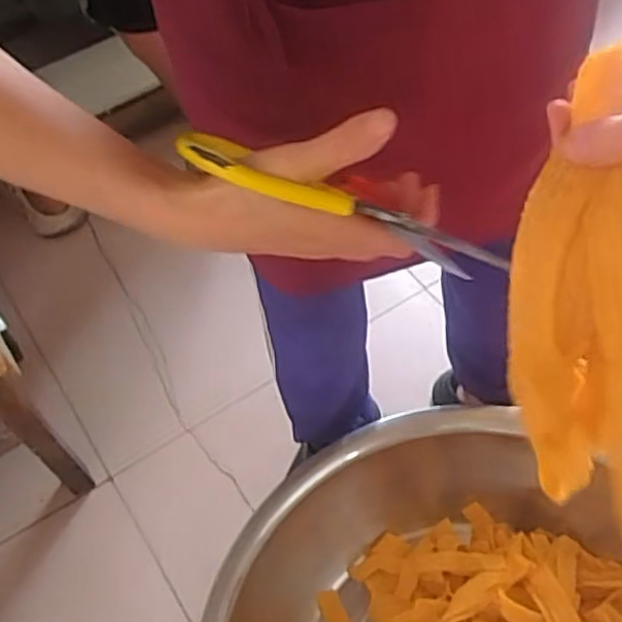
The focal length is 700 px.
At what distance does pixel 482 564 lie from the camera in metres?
0.863

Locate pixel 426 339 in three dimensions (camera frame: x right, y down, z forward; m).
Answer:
(0.195, 0.049, 1.164)

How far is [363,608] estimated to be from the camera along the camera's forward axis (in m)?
0.895

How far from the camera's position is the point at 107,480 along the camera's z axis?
1049 mm

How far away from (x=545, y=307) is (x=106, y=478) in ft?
2.852

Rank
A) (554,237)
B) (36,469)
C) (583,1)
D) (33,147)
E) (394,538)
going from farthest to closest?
(36,469) > (394,538) > (583,1) > (33,147) > (554,237)

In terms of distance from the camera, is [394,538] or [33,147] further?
[394,538]

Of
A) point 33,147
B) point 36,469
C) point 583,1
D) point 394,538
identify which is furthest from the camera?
point 36,469

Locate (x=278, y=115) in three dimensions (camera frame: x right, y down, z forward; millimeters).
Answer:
(-23, -143, 542)

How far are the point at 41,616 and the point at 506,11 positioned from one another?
94.0 cm

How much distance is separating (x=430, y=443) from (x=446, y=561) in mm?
236

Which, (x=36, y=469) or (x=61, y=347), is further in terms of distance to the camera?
(x=61, y=347)

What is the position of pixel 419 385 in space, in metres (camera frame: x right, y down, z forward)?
(0.179, 0.124, 1.137)

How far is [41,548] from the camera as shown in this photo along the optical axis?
1.031 metres

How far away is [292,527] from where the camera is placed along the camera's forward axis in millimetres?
939

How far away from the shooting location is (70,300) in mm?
1308

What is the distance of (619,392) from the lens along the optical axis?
0.319 metres

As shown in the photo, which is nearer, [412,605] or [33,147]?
[33,147]

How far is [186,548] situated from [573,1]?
31.97 inches

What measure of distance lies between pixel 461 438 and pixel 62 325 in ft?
2.352

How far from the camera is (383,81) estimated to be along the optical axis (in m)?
0.524

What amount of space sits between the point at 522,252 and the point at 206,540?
783 millimetres

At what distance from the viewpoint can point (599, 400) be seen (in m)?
0.333
